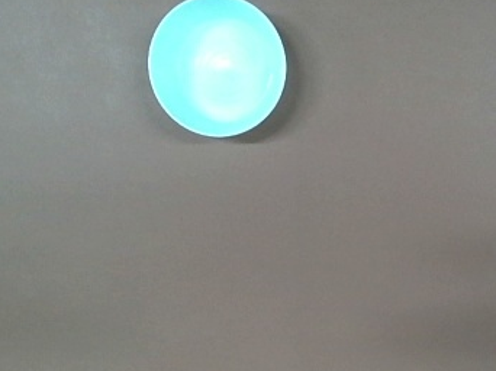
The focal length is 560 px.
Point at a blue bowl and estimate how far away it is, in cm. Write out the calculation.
Location: (216, 63)
Endpoints: (148, 66), (287, 66)
Size in pixels = 287 − 148 = 139 px
Physical size ≈ 12.2 cm
Depth = focal length × physical size / size in pixels = 560 × 12.2 / 139 = 49.2 cm
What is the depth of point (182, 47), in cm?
50.7
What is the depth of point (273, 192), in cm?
54.5
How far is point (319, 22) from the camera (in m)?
0.516
